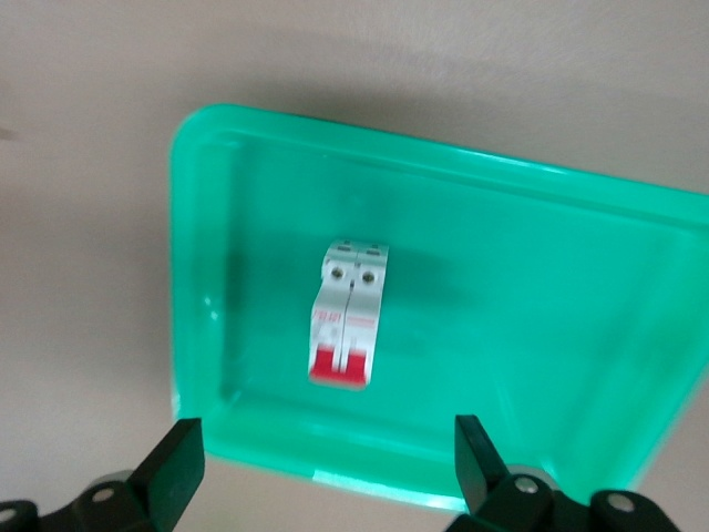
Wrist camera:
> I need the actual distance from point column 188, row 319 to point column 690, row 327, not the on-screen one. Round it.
Approx. 12 in
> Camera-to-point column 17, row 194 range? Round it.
Approx. 12 in
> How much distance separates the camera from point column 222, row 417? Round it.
Approx. 13 in
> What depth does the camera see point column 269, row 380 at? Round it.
Approx. 13 in
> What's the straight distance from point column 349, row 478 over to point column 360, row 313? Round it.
Approx. 7 in
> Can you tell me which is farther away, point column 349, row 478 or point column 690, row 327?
Point column 349, row 478
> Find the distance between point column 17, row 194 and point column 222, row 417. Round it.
Approx. 9 in
